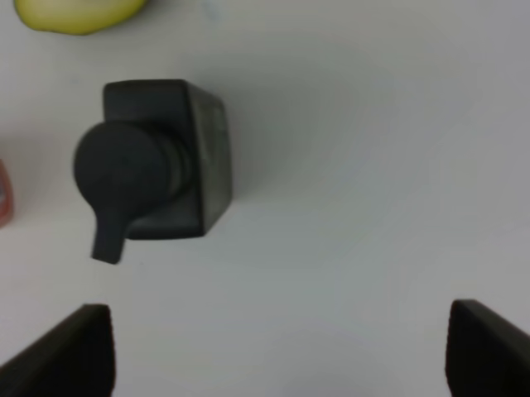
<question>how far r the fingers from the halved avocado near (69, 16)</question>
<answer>I'd put it at 0.220 m.</answer>
